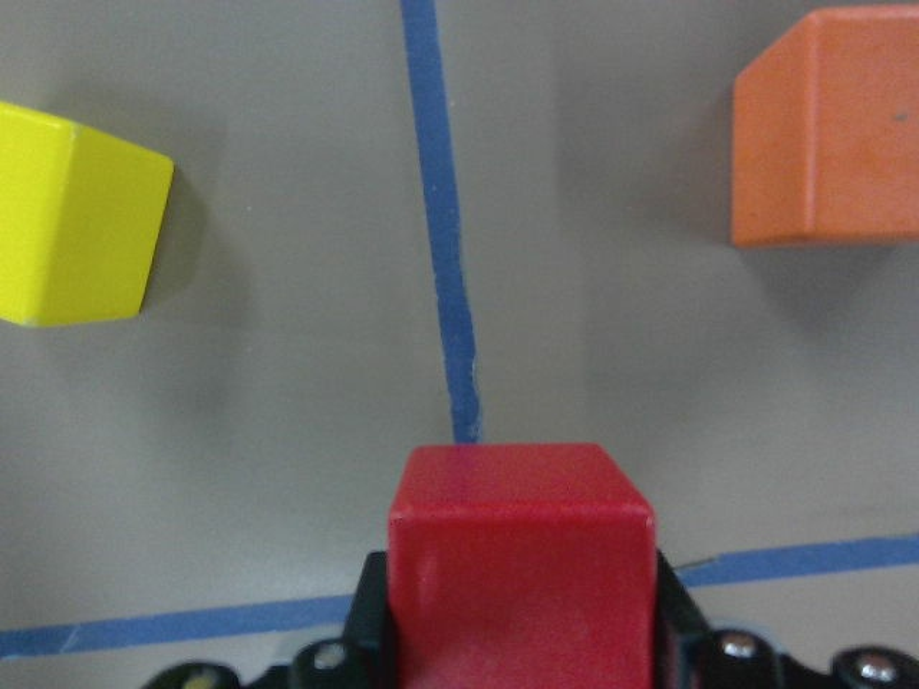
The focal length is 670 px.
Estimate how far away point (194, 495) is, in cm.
21.2
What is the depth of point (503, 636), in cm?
12.7
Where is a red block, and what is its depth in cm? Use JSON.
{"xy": [524, 560], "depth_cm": 12.6}
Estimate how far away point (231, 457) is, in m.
0.21
